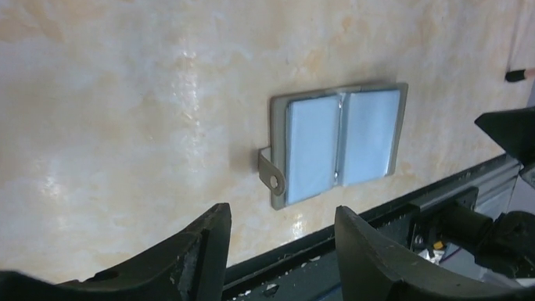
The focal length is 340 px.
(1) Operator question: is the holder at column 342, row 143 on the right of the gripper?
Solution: Yep
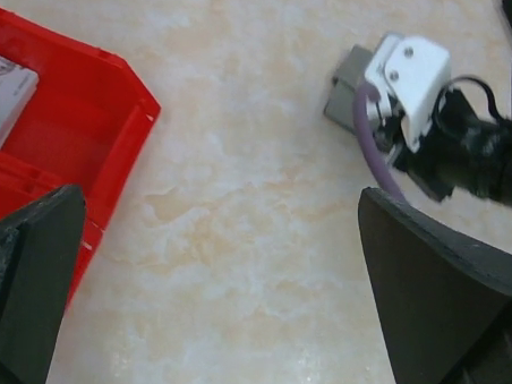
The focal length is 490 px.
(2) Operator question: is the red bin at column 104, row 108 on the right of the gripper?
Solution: Nope
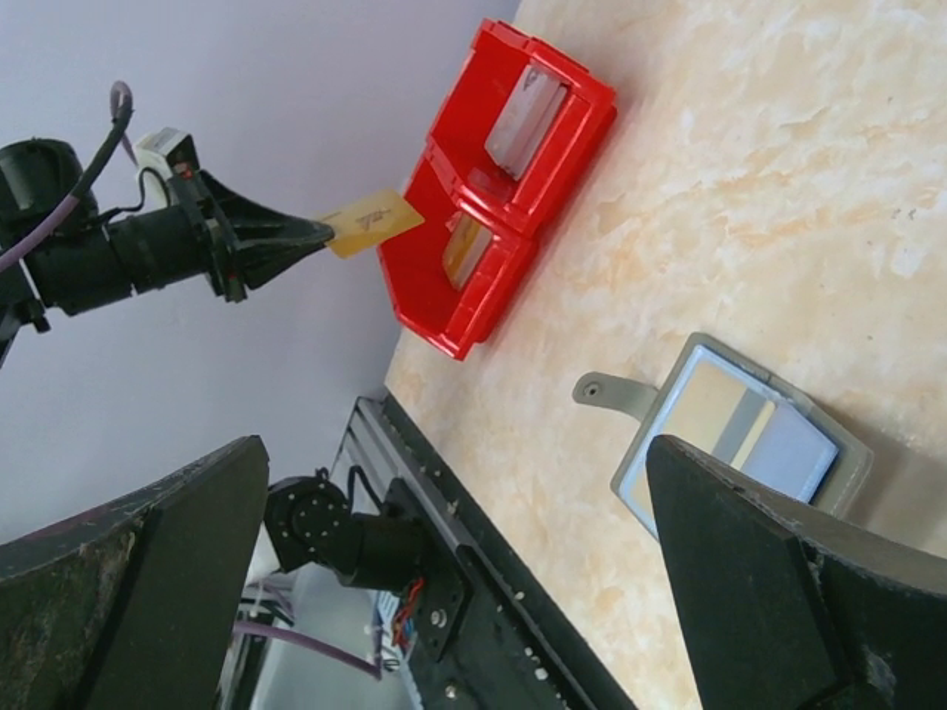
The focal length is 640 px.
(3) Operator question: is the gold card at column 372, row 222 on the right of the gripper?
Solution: Nope
